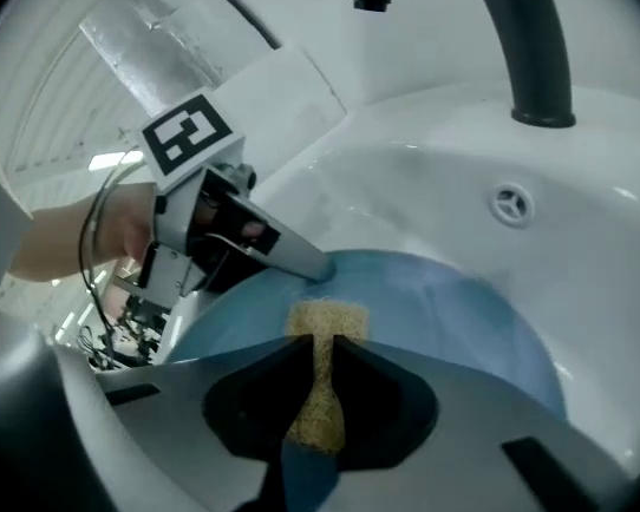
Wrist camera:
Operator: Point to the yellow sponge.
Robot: [328, 321]
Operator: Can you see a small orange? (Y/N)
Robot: N
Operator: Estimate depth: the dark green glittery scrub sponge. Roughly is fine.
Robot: I can't answer that: there isn't a dark green glittery scrub sponge in the photo.
